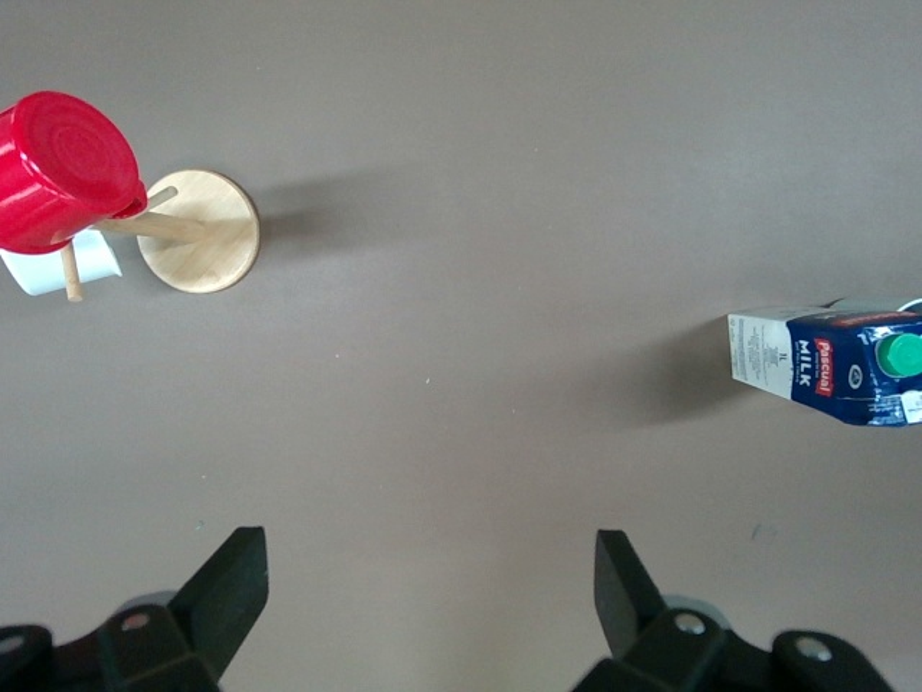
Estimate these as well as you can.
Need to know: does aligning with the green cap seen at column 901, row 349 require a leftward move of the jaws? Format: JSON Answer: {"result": false}
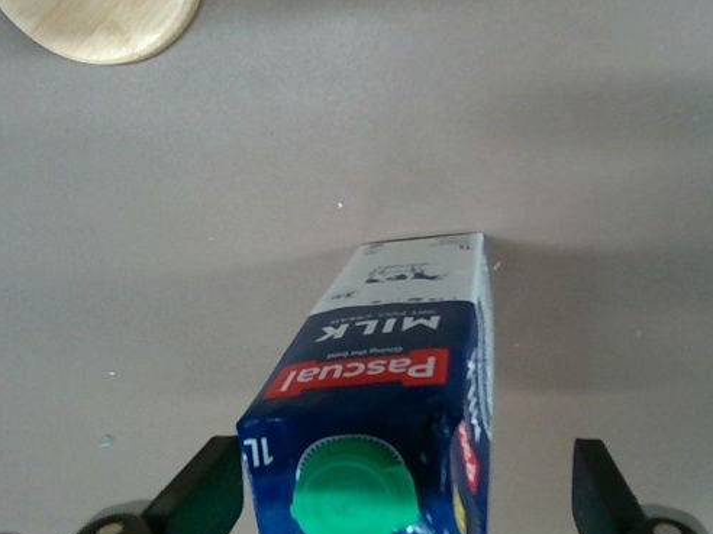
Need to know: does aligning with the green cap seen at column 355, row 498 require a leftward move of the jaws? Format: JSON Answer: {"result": true}
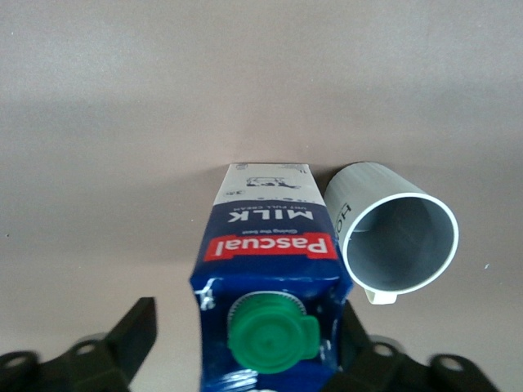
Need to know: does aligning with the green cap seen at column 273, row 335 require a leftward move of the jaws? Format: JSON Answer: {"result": false}
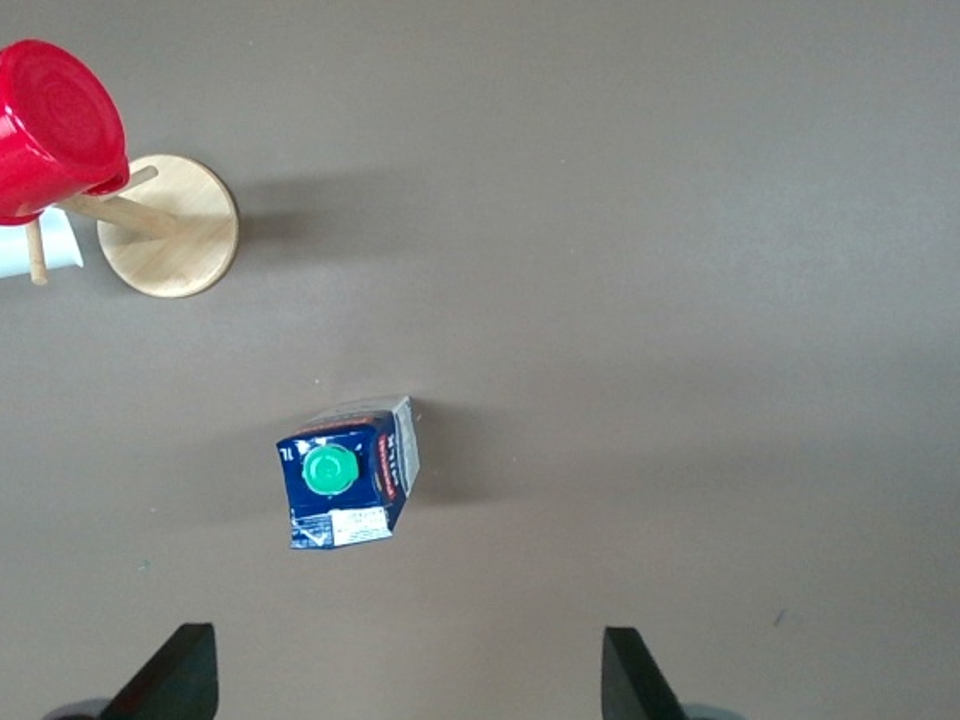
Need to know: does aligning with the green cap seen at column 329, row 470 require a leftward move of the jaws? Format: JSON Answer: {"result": true}
